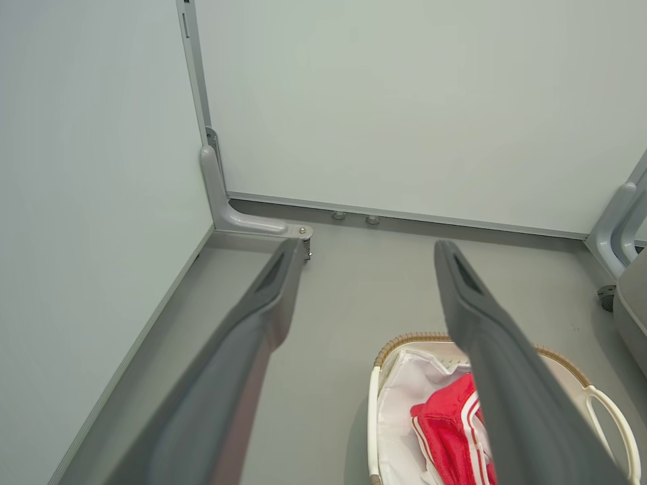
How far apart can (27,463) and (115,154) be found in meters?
0.361

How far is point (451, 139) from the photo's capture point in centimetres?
72.0

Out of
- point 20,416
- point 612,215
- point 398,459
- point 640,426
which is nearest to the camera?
point 20,416

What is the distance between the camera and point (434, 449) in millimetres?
392

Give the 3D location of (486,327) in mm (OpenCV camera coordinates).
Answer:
(44, 23, 85)

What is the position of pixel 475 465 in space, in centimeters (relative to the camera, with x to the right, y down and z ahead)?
(18.0, 26.6, 35.8)

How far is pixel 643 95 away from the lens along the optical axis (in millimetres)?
600

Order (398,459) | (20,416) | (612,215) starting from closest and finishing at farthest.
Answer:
(20,416)
(398,459)
(612,215)

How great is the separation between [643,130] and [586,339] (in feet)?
1.571

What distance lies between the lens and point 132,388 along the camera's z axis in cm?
56.6

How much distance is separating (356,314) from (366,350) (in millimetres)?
90

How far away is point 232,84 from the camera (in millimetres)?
728

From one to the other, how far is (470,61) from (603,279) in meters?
0.661

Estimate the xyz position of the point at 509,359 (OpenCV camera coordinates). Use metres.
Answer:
(0.045, 0.028, 0.074)

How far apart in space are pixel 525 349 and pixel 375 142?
727 millimetres

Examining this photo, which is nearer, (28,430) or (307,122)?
(28,430)

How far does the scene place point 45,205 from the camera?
0.351 metres

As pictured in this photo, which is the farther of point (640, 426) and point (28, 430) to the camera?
point (640, 426)

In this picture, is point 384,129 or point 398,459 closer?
point 398,459

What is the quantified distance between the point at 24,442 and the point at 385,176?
29.38 inches

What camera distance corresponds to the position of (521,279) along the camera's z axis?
784 mm

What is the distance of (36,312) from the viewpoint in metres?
0.350

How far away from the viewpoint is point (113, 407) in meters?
0.539
